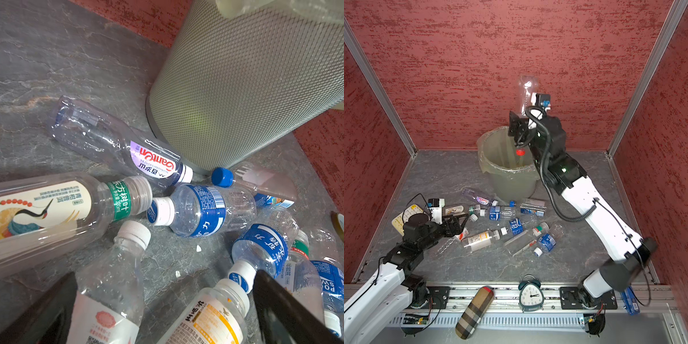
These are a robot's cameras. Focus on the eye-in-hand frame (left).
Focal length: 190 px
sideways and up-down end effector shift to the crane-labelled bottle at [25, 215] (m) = left by 0.10, then up by 0.00
